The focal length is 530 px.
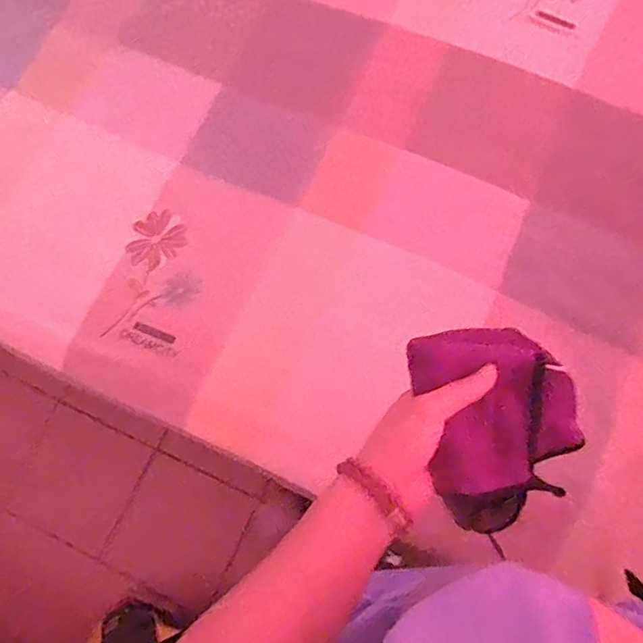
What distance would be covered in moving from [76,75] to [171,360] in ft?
1.989

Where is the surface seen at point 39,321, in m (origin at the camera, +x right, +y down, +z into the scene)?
(-0.468, -0.001, 0.885)

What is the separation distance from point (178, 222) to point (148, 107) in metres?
0.254

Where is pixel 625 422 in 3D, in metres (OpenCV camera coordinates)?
(0.469, 0.156, 0.823)

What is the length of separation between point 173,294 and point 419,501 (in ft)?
2.032

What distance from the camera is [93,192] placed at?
959mm

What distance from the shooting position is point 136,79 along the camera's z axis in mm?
1011

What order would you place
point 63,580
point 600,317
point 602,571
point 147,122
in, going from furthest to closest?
point 63,580, point 147,122, point 600,317, point 602,571

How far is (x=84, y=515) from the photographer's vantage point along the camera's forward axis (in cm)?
134.2

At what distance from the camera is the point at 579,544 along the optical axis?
79.4 centimetres

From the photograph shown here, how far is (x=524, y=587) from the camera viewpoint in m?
0.275

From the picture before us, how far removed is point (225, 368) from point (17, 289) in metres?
0.385

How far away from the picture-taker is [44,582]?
4.273 feet

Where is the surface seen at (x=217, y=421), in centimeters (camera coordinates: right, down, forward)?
(-16.4, 15.8, 84.5)

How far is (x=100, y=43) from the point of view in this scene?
1.040 meters

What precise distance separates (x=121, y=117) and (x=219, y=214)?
29.3 cm

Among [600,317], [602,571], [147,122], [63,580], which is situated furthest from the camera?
[63,580]

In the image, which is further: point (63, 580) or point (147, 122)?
point (63, 580)

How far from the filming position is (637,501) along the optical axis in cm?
79.2

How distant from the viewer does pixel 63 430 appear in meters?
1.411

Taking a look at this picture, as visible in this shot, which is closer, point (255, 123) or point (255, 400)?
point (255, 400)

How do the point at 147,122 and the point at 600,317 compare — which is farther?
the point at 147,122

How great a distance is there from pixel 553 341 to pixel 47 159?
94.5 cm
